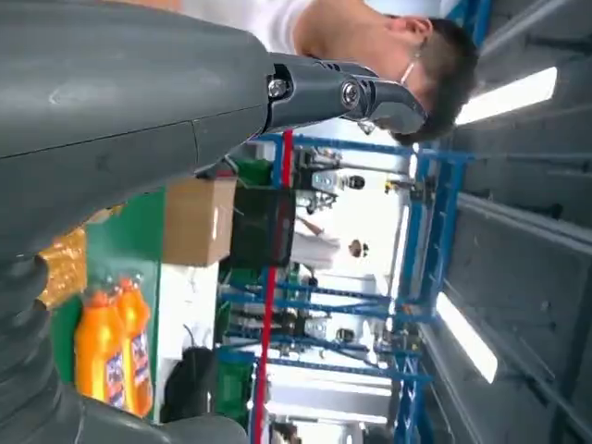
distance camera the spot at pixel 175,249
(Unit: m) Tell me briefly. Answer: That's 0.988 meters.
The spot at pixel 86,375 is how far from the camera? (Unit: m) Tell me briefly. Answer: The depth is 0.633 meters.
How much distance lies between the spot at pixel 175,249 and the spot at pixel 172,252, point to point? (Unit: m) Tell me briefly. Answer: Roughly 0.010 meters.
